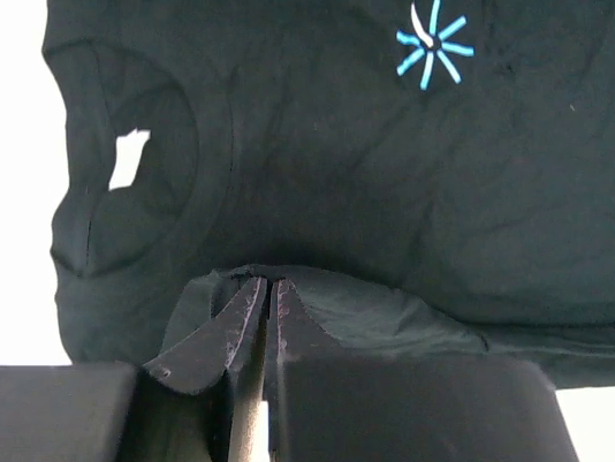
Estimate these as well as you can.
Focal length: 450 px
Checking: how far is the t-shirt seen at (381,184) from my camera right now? 29.6 cm.
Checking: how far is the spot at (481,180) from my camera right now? 30.7 cm.
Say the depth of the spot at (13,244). 26.7 cm.
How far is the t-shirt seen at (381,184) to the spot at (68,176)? 19.4 cm.
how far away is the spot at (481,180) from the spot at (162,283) 22.3 cm.
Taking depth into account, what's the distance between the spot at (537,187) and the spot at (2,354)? 37.8 cm.
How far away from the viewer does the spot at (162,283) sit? 28.9 cm.
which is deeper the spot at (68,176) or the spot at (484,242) The spot at (484,242).
